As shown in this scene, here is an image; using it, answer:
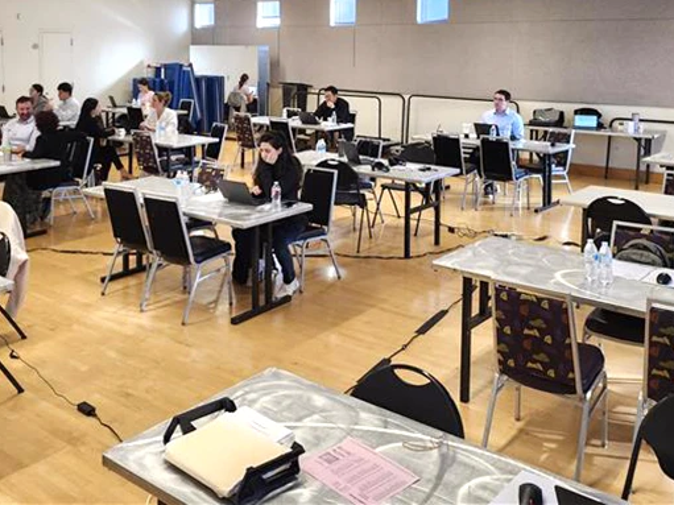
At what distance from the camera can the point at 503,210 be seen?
9196 mm

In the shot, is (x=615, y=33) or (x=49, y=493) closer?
(x=49, y=493)

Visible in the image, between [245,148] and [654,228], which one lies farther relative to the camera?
[245,148]

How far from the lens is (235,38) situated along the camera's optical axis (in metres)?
16.4

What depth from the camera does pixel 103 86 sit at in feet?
49.8

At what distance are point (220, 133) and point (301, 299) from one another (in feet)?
14.9

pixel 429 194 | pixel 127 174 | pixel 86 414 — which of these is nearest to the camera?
pixel 86 414

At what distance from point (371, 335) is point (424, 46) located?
30.5 ft

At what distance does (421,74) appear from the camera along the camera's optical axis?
13.6m

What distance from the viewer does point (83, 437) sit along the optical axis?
3763mm

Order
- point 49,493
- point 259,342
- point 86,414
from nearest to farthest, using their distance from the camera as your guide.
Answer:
point 49,493
point 86,414
point 259,342

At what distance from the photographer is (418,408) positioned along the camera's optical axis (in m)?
2.49

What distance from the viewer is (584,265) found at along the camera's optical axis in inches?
157

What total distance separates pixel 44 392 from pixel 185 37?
537 inches

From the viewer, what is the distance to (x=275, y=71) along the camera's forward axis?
1594 cm

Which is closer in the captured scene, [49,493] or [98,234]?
[49,493]

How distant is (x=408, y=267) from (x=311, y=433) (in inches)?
178

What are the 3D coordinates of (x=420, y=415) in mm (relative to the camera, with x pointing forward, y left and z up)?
(2491, -248, -488)

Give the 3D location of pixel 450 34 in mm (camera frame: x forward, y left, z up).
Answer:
(13133, -1782, 3423)

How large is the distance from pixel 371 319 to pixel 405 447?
3221 mm

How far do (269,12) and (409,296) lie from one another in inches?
445

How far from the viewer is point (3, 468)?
136 inches

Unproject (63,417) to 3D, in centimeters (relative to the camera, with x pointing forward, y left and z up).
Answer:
(395, 130, -79)
